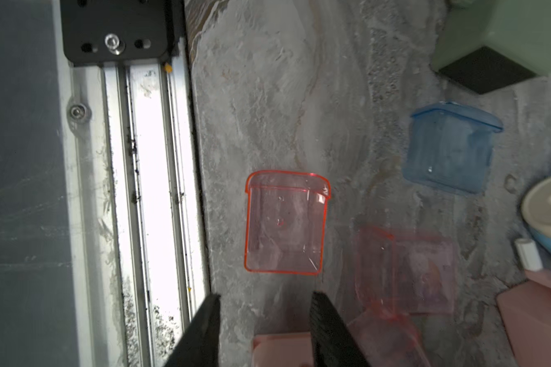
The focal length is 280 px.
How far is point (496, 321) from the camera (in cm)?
22.2
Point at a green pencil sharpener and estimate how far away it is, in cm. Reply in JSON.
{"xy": [510, 7], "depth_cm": 17.4}
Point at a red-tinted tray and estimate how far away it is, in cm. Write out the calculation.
Pixel: (286, 222)
Edges: (246, 220), (325, 224)
Apparent span = √((325 - 246)² + (224 - 220)²) = 79 px
True span ≈ 6.0 cm
Depth = focal length · true span / apparent span = 280 · 6.0 / 79 = 21.3 cm
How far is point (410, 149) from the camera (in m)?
0.22
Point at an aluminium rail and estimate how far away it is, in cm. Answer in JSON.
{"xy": [142, 168], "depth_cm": 19.5}
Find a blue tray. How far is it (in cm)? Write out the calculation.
Pixel: (450, 146)
Edges: (439, 187), (461, 105)
Apparent span = √((461 - 439)² + (187 - 105)²) = 85 px
True span ≈ 6.2 cm
Depth = focal length · true span / apparent span = 280 · 6.2 / 85 = 20.4 cm
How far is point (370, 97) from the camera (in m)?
0.22
